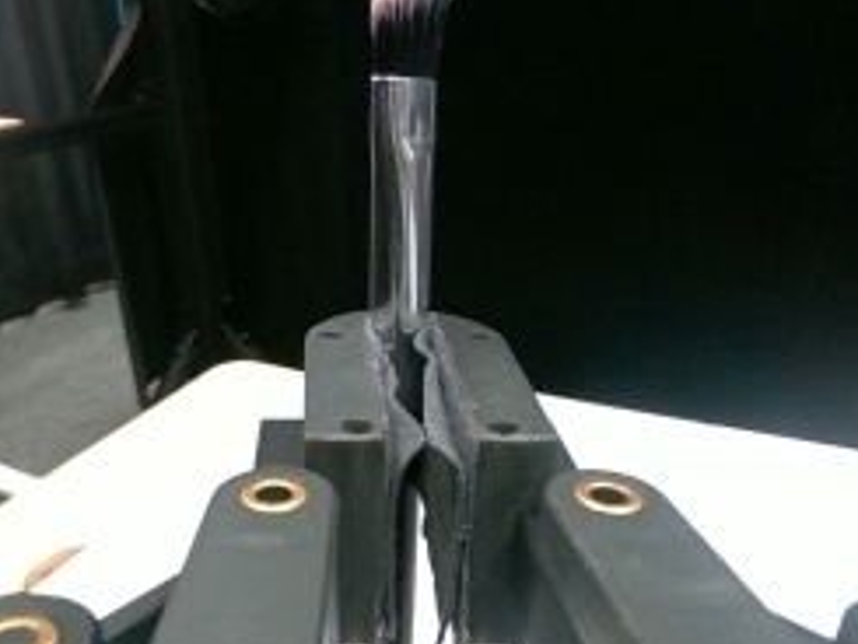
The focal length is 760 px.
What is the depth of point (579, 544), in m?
0.069
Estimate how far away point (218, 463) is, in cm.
44.5
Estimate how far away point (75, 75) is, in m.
2.390
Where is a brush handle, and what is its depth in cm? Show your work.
Pixel: (400, 92)
Edges: (400, 341), (404, 78)
Span in pixels = √((404 - 400)² + (341 - 78)²) = 263 px
Real span ≈ 3.7 cm
Distance = focal length × real span / span in pixels = 760 × 3.7 / 263 = 10.7 cm
